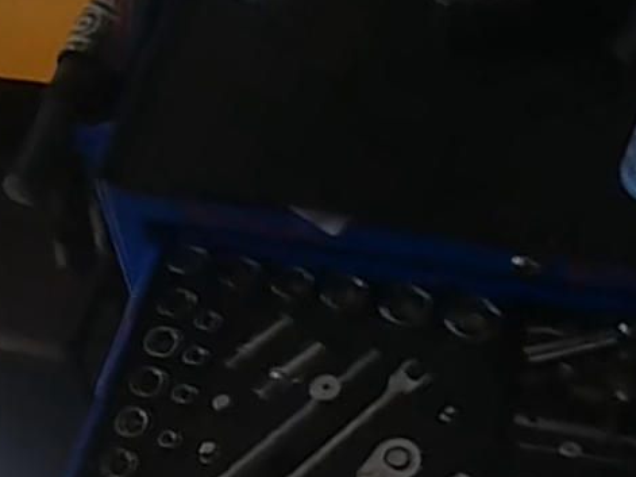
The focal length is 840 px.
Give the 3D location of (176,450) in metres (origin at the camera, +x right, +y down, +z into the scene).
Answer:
(-0.103, 0.154, 0.589)

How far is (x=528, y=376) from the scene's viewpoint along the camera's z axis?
0.637 meters

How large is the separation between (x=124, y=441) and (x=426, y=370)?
23.4 cm

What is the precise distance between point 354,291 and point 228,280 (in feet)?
0.335

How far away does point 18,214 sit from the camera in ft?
6.328

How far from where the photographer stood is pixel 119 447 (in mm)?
581

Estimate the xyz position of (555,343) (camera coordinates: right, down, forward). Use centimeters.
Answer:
(17.9, 8.2, 64.6)

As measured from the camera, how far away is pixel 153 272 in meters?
0.677

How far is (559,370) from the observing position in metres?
0.637

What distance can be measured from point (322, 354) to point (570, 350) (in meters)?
0.187

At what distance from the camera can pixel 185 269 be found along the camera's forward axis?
680mm

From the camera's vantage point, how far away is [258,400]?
621mm

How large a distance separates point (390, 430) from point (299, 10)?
0.389 metres

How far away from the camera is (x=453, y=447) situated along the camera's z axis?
600mm

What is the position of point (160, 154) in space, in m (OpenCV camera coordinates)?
(-0.128, -0.065, 0.680)

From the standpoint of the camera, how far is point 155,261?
680mm

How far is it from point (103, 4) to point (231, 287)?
326 millimetres

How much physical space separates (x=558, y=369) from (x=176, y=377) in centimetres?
28.8
